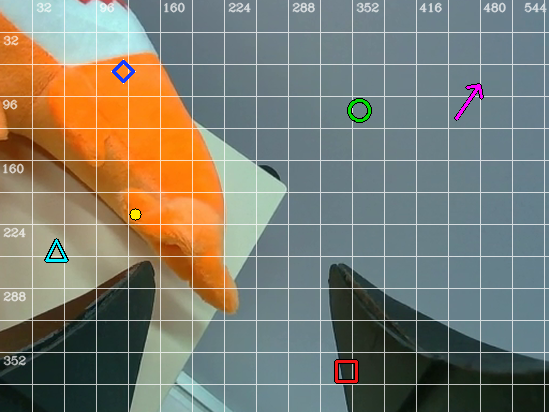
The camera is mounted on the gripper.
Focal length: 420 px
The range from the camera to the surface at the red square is 12.0 centimetres.
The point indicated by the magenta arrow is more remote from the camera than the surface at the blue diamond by 10.0 centimetres.
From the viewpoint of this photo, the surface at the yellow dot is 14.8 centimetres away.
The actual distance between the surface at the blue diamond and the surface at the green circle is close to 19.2 centimetres.
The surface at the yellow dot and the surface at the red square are 8.7 centimetres apart.
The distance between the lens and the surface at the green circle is 32.4 centimetres.
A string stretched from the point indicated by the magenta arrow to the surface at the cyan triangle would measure 27.1 centimetres.
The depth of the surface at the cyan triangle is 17.9 centimetres.
